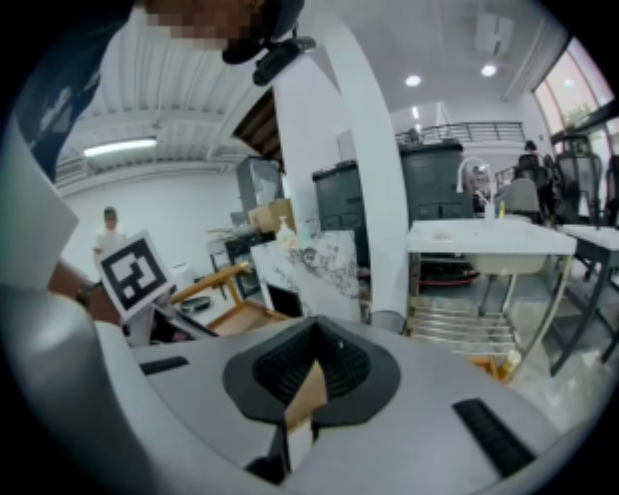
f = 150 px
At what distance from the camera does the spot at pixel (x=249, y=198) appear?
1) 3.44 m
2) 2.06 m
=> 2
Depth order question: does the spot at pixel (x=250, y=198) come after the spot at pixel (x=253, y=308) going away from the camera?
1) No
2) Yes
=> 2
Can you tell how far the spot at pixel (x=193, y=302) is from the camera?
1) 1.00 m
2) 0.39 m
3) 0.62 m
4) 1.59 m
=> 4
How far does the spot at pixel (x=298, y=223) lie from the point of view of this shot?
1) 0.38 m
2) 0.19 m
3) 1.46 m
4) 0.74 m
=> 3
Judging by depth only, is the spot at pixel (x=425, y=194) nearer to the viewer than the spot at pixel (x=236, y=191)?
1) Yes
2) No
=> 1
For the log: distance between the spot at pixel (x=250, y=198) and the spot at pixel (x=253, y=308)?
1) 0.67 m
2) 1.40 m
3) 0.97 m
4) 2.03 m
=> 4
